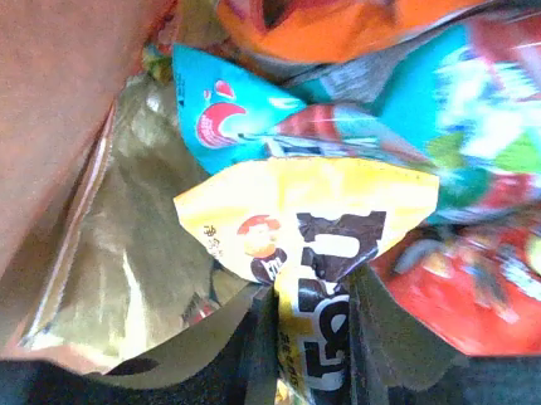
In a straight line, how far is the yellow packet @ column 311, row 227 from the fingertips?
about 3.7 centimeters
